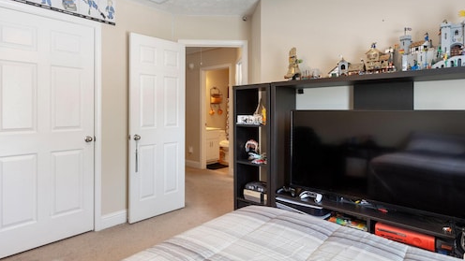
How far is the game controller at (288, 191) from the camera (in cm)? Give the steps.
Opposite edges: (277, 190), (298, 194)
Actual size ≈ 19.3 cm
Size in the image = √((298 − 277)² + (194 − 190)²) = 21 px
Focal length ≈ 290 px
Depth = focal length × actual size / size in the image = 290 × 19.3 / 21 = 266.5 cm
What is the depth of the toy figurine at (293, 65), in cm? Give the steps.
Opposite edges: (296, 47), (290, 79)
Actual size ≈ 29.0 cm
Size in the image = √((296 − 290)² + (79 − 47)²) = 33 px
Depth = focal length × actual size / size in the image = 290 × 29.0 / 33 = 254.8 cm
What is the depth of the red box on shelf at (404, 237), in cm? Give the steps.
Opposite edges: (374, 227), (435, 245)
Actual size ≈ 41.0 cm
Size in the image = √((435 − 374)² + (245 − 227)²) = 64 px
Depth = focal length × actual size / size in the image = 290 × 41.0 / 64 = 185.8 cm
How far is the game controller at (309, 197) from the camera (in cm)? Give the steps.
Opposite edges: (299, 194), (322, 199)
Actual size ≈ 19.8 cm
Size in the image = √((322 − 299)² + (199 − 194)²) = 24 px
Depth = focal length × actual size / size in the image = 290 × 19.8 / 24 = 239.2 cm
